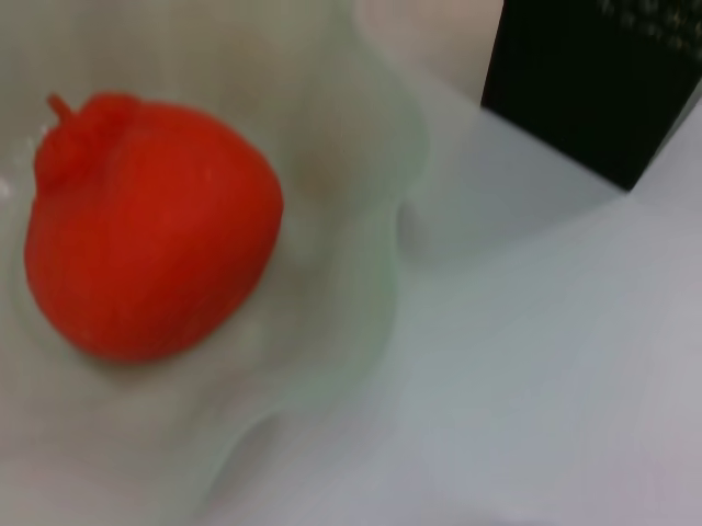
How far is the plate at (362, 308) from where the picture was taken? ~256mm
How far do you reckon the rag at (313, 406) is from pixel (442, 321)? I can't find the rag in this picture.
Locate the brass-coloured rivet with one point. There isn't a brass-coloured rivet in this view.
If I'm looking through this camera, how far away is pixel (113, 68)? ~283mm
